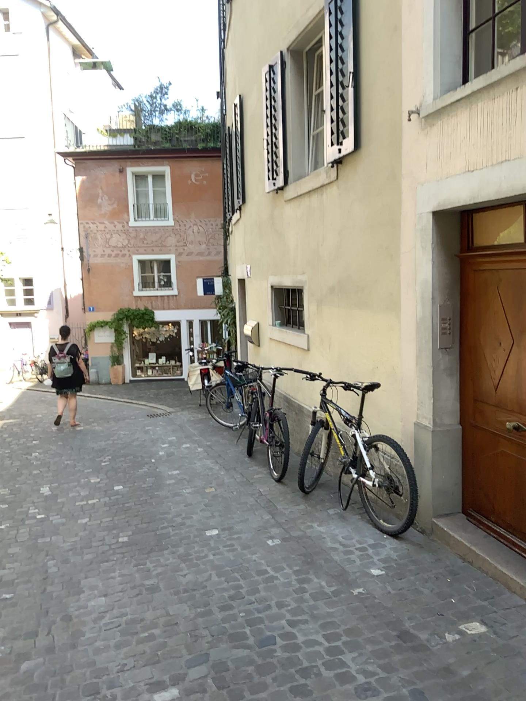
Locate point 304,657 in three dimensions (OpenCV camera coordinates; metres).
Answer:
(0.18, 1.38, 2.61)

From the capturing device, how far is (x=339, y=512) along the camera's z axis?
4.46 m

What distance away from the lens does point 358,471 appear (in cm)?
428

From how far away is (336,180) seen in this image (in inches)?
195

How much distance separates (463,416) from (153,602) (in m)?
2.20

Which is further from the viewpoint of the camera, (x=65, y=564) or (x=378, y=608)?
(x=65, y=564)

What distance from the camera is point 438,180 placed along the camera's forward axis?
3416 mm

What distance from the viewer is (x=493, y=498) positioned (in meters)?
3.49

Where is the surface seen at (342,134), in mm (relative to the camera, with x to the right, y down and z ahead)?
(629, -1721, 4691)

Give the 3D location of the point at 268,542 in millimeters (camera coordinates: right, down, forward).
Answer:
(30, 1311, 3951)

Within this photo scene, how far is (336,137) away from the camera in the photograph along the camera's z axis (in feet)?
15.8

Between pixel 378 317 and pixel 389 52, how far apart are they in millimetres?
1866

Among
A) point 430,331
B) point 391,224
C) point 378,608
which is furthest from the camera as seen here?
point 391,224

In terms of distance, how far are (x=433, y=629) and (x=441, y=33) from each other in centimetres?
333

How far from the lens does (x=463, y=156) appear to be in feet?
10.5

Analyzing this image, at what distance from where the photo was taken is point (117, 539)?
4.19 meters

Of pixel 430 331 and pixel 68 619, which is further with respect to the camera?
pixel 430 331

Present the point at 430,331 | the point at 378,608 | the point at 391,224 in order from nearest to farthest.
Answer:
the point at 378,608 → the point at 430,331 → the point at 391,224

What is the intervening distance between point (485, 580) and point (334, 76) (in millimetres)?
3870

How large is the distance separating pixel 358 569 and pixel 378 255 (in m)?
2.19

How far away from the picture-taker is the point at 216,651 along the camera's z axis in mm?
2717

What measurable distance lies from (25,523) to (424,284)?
11.6ft
